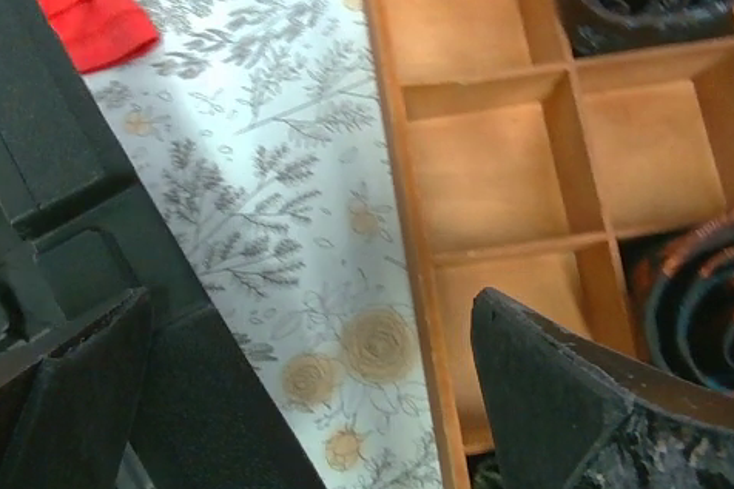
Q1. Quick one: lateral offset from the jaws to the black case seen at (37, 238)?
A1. Left: 2.7 in.

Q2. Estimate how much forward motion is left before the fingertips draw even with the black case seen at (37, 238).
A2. 0.6 in.

